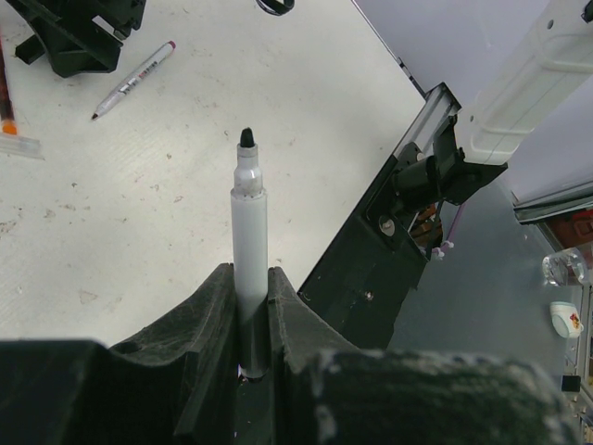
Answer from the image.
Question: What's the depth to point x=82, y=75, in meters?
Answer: 0.356 m

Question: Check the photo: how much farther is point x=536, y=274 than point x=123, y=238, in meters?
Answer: 0.455 m

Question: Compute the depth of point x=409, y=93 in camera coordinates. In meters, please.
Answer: 0.710 m

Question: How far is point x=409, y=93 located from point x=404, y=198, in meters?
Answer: 0.239 m

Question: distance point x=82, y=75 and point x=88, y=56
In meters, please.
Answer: 0.049 m

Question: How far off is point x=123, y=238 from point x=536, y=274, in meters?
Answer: 0.760 m

